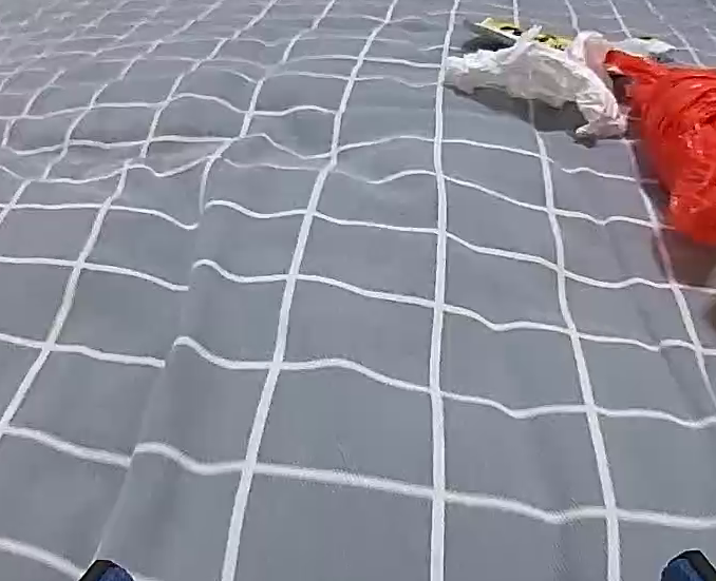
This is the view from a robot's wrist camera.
- spatial distance point (203, 387) to point (371, 276) (cm): 7
- point (371, 276) camera distance (cm): 22
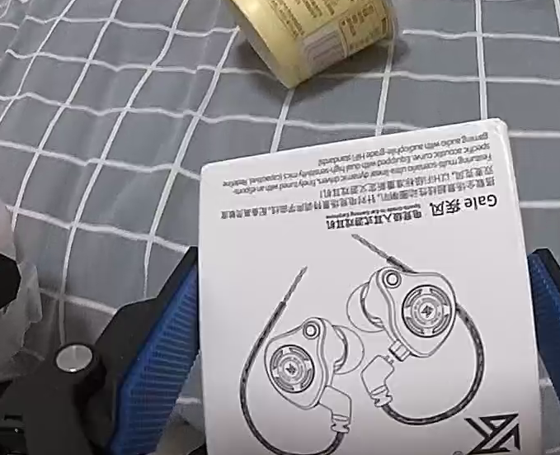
- spatial distance point (96, 221) to point (149, 263) (cm): 4
- point (210, 195) camera distance (cm): 12
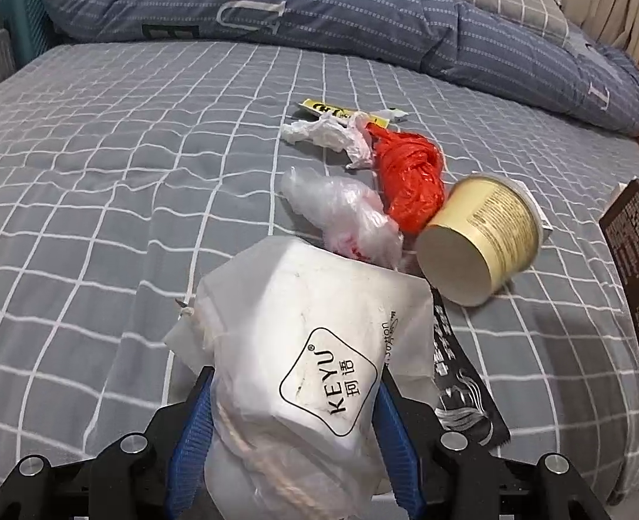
- spatial distance point (201, 66) to point (283, 413) (cm): 66
- point (201, 66) camera distance (cm): 57
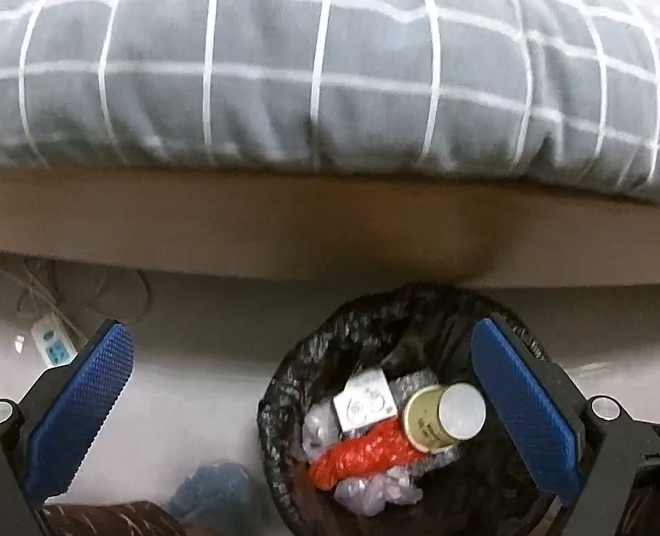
- spatial distance point (498, 249) to point (372, 390) (cm): 26
- point (498, 249) camera distance (cm): 32
